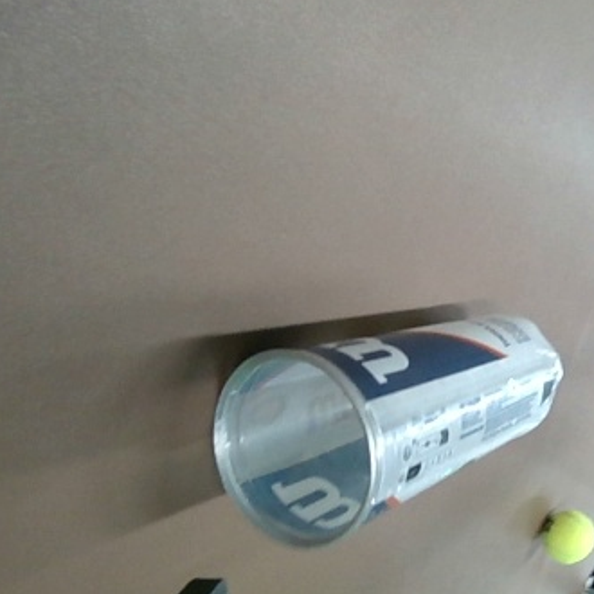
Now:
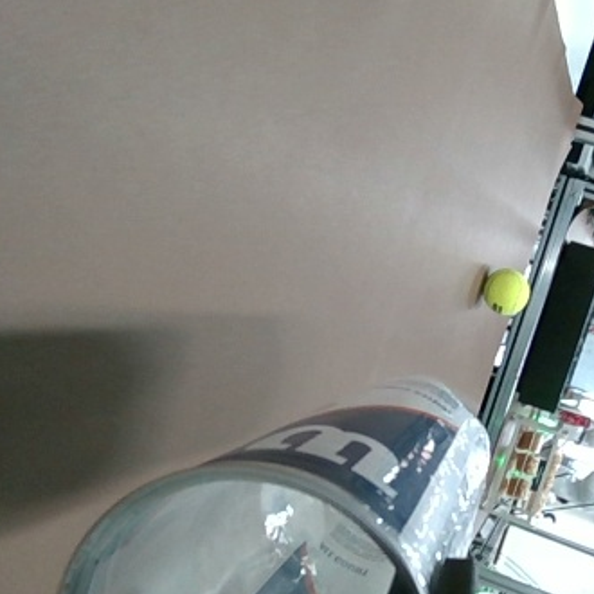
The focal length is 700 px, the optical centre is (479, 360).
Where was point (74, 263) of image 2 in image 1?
[405, 167]
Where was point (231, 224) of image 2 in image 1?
[505, 143]
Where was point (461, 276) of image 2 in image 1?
out of view
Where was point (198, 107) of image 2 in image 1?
[493, 41]
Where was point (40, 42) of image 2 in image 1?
out of view
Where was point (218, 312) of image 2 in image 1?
[489, 219]
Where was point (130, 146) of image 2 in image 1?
[447, 74]
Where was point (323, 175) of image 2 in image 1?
[575, 103]
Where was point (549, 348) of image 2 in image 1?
out of view
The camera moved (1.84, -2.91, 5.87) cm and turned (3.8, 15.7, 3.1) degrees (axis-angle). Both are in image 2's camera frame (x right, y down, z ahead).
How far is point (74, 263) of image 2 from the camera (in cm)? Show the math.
In image 1: (405, 167)
Lens distortion: small
With the camera's turn undone = (405, 167) rotated by (-3.8, -15.7, -3.1) degrees = (193, 214)
Disparity in x = 193 − 74 = 119 px
Pixels from centre = 193 − 479 = -286 px
Depth = (focal length × move right − pixels from centre × move ahead) ÷ disparity = (700 × 1.84 − (-286) × 5.87) ÷ 119 = (1288 − (-1678.82)) ÷ 119 = 2966.82 ÷ 119 = 24.9 cm
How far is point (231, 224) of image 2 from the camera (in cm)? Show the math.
In image 1: (505, 143)
Lens distortion: small
With the camera's turn undone = (505, 143) rotated by (-3.8, -15.7, -3.1) degrees = (300, 192)
Disparity in x = 300 − 231 = 69 px
Pixels from centre = 300 − 479 = -179 px
Depth = (focal length × move right − pixels from centre × move ahead) ÷ disparity = (700 × 1.84 − (-179) × 5.87) ÷ 69 = (1288 − (-1050.73)) ÷ 69 = 2338.73 ÷ 69 = 33.9 cm
